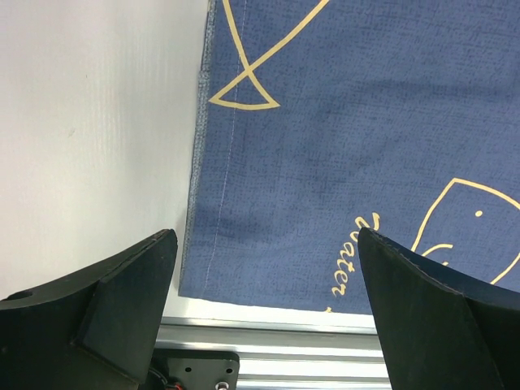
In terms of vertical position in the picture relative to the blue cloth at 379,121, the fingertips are further down.
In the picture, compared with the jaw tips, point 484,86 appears higher.
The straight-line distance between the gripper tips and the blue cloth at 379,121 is 15.1 cm.
